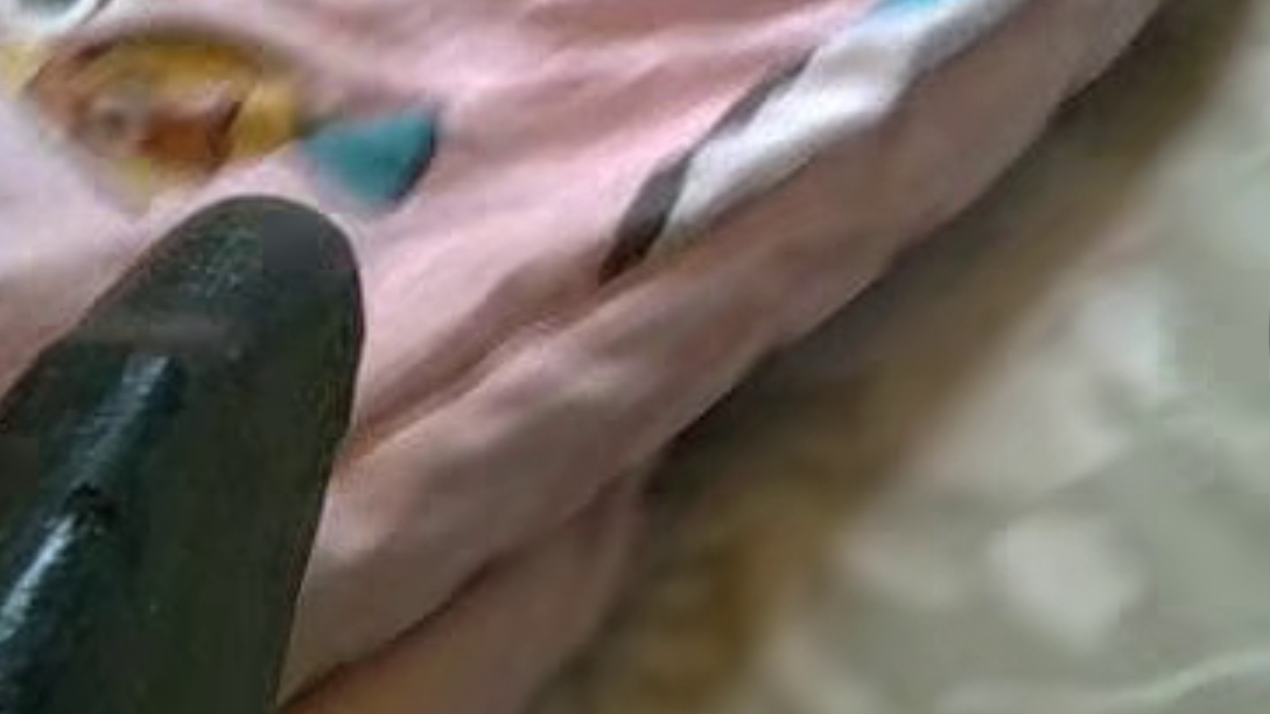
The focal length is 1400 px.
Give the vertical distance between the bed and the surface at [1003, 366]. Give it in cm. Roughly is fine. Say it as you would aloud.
Zero centimetres
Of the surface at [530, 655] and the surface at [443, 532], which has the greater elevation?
The surface at [443, 532]
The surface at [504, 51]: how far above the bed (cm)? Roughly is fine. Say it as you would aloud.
Three centimetres
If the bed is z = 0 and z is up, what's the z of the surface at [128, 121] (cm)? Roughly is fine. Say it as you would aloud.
Five centimetres
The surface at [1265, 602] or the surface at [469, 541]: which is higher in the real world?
The surface at [469, 541]
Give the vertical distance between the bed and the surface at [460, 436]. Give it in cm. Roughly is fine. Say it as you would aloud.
Seven centimetres
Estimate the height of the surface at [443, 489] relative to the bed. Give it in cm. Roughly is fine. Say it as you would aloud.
Six centimetres
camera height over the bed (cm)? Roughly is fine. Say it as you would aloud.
Twenty-seven centimetres
